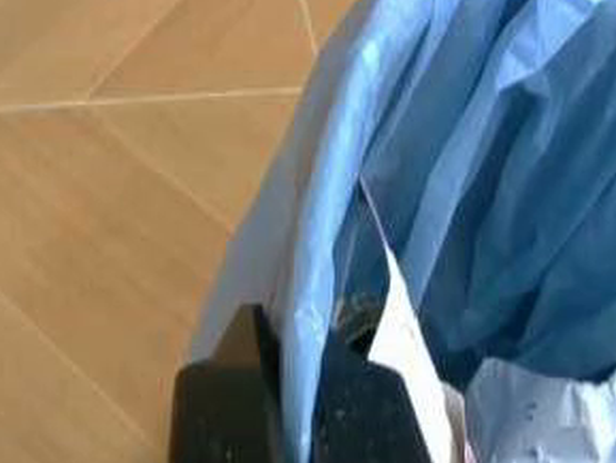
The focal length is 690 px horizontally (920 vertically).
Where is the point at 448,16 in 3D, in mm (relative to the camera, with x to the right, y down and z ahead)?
(26, -30, 140)

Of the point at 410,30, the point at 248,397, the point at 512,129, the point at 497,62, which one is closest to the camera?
the point at 248,397

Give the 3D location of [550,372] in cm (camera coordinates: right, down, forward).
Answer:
(7.6, 3.4, 22.7)

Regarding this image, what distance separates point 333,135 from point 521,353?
0.13 metres

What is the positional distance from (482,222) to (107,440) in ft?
0.96

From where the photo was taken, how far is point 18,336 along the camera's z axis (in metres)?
0.44

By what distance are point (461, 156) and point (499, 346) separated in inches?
3.07

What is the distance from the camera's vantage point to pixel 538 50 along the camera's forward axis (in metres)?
0.15

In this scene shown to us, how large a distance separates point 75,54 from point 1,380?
0.22 meters

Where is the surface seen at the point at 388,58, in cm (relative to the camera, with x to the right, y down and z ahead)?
(1.4, -2.2, 12.7)

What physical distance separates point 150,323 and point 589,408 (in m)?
0.31

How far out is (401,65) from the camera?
0.432ft

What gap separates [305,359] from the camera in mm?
109

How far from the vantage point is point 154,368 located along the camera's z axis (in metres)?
0.44

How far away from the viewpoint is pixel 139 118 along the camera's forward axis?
1.746ft

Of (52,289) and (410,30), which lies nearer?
(410,30)

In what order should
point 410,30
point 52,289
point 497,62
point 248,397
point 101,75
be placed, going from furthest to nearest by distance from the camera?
1. point 101,75
2. point 52,289
3. point 497,62
4. point 410,30
5. point 248,397

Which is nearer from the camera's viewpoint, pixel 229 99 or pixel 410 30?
pixel 410 30

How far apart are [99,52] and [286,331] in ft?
1.61

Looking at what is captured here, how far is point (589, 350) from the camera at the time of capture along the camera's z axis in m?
0.22

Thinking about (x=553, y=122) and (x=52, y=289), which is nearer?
(x=553, y=122)

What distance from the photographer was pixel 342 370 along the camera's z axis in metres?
0.12

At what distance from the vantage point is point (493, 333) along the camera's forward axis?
22.5cm
